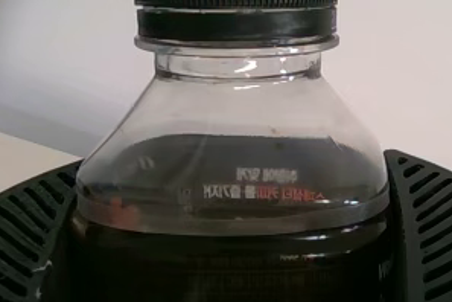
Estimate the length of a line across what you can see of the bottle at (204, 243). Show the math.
Real size ≈ 5.5 cm
Edge pixels: (76, 243), (391, 243)
Size in pixels = 391 - 76 = 315 px
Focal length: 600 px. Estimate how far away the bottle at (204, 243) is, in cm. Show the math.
Depth = focal length * real size / size in pixels = 600 * 5.5 / 315 = 10.5 cm
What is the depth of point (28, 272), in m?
0.094
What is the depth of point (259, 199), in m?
0.096
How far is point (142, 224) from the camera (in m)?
0.096
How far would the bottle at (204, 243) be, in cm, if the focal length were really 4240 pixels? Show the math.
Depth = focal length * real size / size in pixels = 4240 * 5.5 / 315 = 74.0 cm
